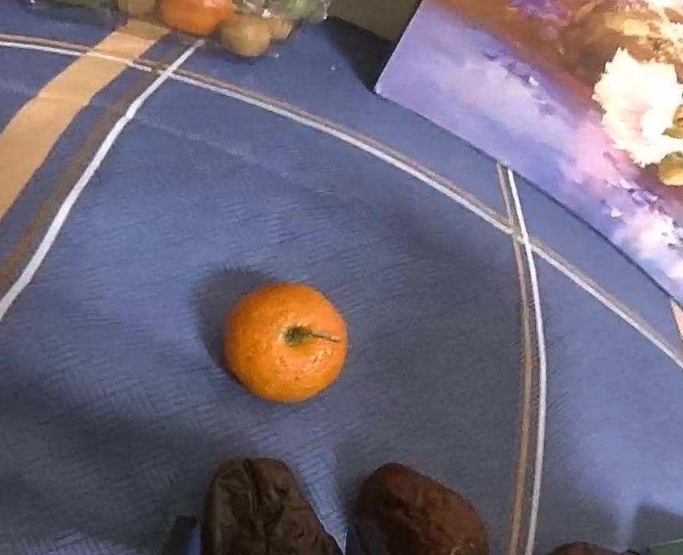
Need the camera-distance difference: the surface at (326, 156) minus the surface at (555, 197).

-9.0 cm.

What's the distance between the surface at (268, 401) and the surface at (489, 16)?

23.9 cm.

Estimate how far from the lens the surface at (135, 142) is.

17.3 cm.

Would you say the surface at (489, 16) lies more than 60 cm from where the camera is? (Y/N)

N.

